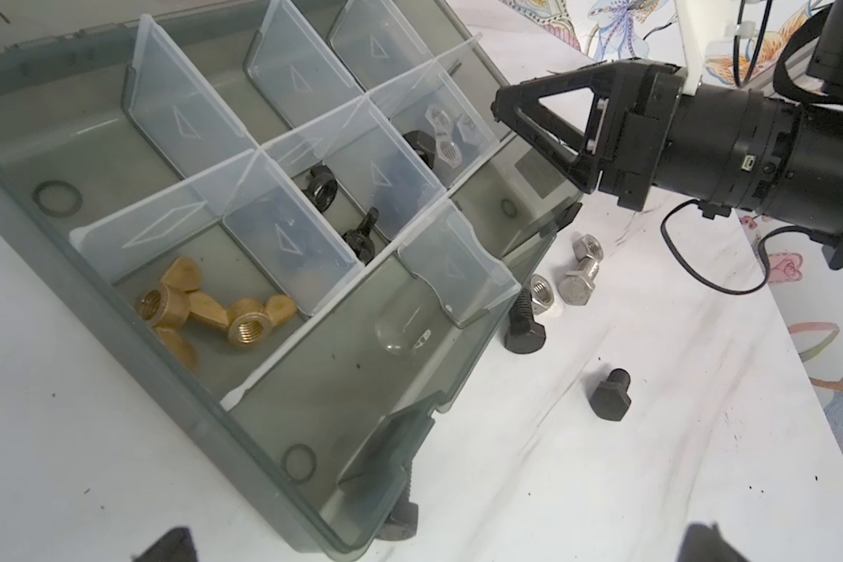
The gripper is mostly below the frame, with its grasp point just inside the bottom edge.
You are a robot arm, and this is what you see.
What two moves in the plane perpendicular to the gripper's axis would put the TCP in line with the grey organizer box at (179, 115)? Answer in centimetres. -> 10.9 centimetres to the left, 5.1 centimetres up
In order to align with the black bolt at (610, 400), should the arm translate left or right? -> Right
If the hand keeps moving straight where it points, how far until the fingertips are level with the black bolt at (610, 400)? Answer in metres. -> Approx. 0.205 metres
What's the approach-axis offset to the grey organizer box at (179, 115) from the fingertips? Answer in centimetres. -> Approx. 15.5 centimetres
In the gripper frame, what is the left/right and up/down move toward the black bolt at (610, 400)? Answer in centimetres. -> 12.0 centimetres to the right, 13.7 centimetres down
